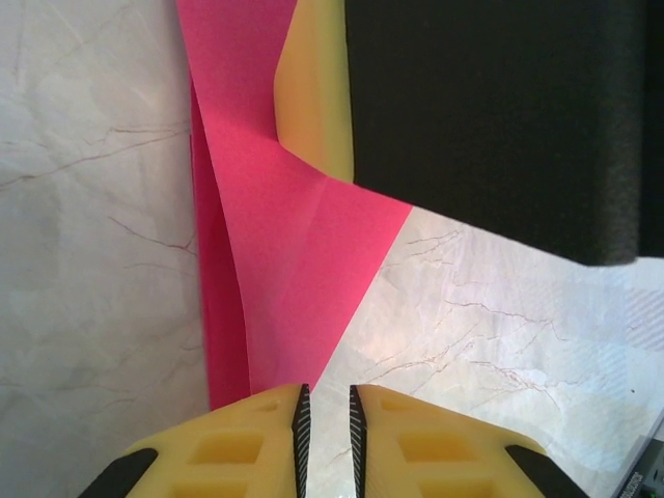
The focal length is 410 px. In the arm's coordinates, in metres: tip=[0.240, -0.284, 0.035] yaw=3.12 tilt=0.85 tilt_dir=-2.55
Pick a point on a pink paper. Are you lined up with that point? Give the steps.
Pink paper: pixel (303, 238)
Where the gripper would land if lowered straight down: (282, 385)
Error right in the image ~ 0.005 m
Error up in the image ~ 0.039 m
Image right, in the arm's axes = (cos(yaw), sin(yaw)) = (cos(3.12), sin(3.12)) = (-1.000, 0.022)
Image up, in the arm's axes = (-sin(yaw), cos(yaw)) = (-0.022, -1.000)
Move = error right * image right + error up * image up = 0.005 * (-1.000, 0.022) + 0.039 * (-0.022, -1.000) = (-0.006, -0.039) m
Target = tip + move = (0.240, -0.284) + (-0.006, -0.039) = (0.234, -0.323) m
Length of the move = sqrt((-0.006)**2 + (-0.039)**2) = 0.039 m
Lined up (within 0.02 m)? 0.039 >= 0.02, so no
